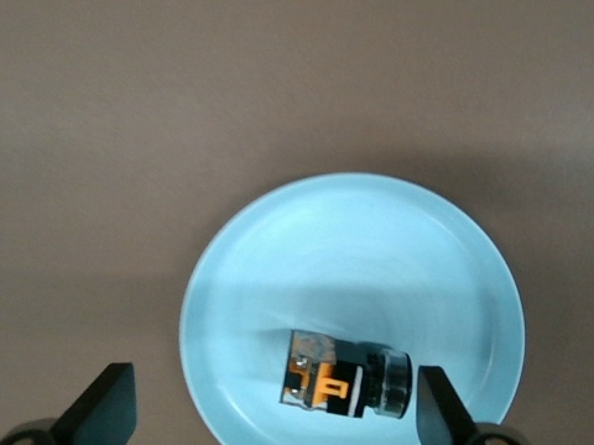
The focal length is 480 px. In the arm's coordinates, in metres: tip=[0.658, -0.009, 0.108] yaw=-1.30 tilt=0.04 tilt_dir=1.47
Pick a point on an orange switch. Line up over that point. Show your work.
Orange switch: pixel (345, 376)
Going straight down, the gripper lands at: (294, 305)
Offset right in the picture: about 0.027 m
Offset up in the picture: about -0.029 m
Picture right, in the arm's axes = (cos(yaw), sin(yaw)) = (cos(-1.30), sin(-1.30)) = (0.267, -0.964)
Picture up, in the arm's axes = (-sin(yaw), cos(yaw)) = (0.964, 0.267)
Move = offset right * picture right + offset up * picture up = 0.027 * (0.267, -0.964) + (-0.029) * (0.964, 0.267) = (-0.021, -0.034) m
Goal = tip + move = (0.658, -0.009) + (-0.021, -0.034) = (0.637, -0.043) m
Distance to move = sqrt((-0.021)^2 + (-0.034)^2) = 0.040 m
Lined up before moving (within 0.02 m)? 0.040 >= 0.02, so no
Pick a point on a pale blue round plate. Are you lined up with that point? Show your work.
Pale blue round plate: pixel (277, 279)
Going straight down, the gripper lands at: (294, 305)
Offset right in the picture: about -0.009 m
Offset up in the picture: about 0.015 m
Picture right, in the arm's axes = (cos(yaw), sin(yaw)) = (cos(-1.30), sin(-1.30)) = (0.267, -0.964)
Picture up, in the arm's axes = (-sin(yaw), cos(yaw)) = (0.964, 0.267)
Move = offset right * picture right + offset up * picture up = -0.009 * (0.267, -0.964) + 0.015 * (0.964, 0.267) = (0.012, 0.013) m
Goal = tip + move = (0.658, -0.009) + (0.012, 0.013) = (0.670, 0.004) m
Distance to move = sqrt(0.012^2 + 0.013^2) = 0.018 m
Lined up (within 0.02 m)? 0.018 < 0.02, so yes
